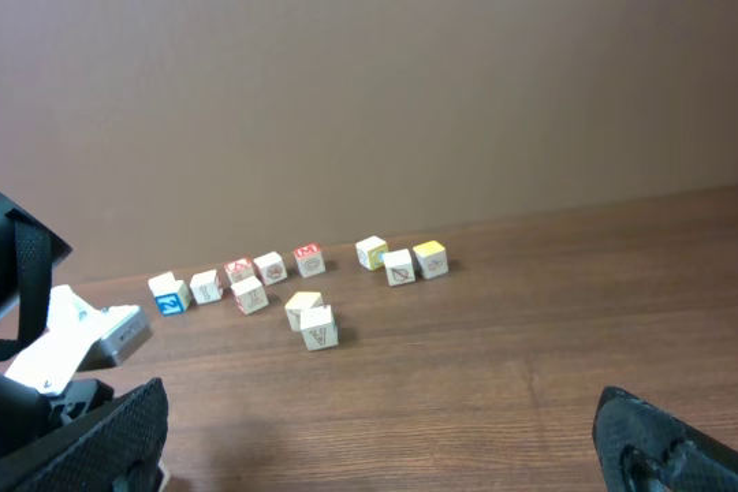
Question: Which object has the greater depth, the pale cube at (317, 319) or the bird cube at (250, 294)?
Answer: the bird cube

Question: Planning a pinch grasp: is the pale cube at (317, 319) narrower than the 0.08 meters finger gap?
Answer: yes

